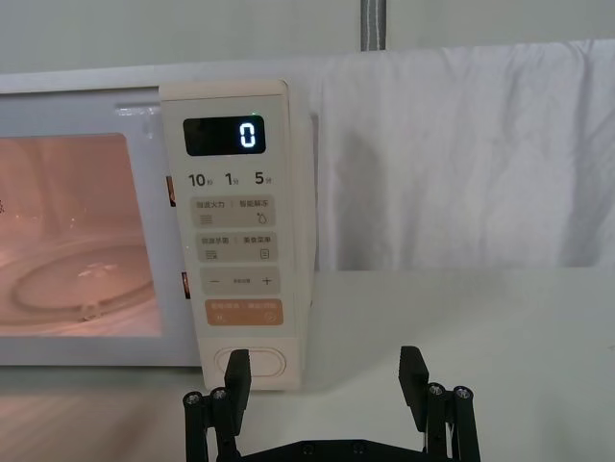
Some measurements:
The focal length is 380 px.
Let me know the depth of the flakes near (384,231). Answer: not found
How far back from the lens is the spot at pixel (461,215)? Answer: 60.5 centimeters
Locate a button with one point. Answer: (258,364)
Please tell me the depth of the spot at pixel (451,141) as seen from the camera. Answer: 56.9 centimeters
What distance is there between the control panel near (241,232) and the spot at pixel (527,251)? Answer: 53.7 centimeters
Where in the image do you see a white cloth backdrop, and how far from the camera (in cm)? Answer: (461,155), 57.4 centimeters
